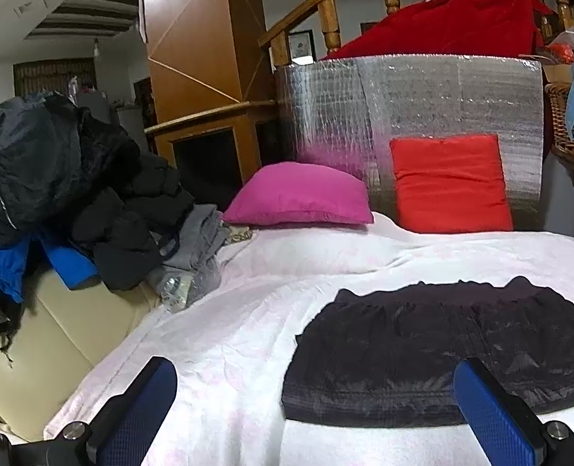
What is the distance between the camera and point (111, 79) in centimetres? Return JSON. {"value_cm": 430.4}
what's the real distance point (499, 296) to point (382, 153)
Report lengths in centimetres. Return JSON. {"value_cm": 79.3}
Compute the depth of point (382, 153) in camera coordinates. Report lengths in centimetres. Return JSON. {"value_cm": 118.5}
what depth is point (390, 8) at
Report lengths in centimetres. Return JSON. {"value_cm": 101.9}
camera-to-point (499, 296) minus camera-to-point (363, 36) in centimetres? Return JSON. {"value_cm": -53.6}
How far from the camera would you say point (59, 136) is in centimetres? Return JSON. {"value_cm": 55.3}
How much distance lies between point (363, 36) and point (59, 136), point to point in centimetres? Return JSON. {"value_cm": 102.7}
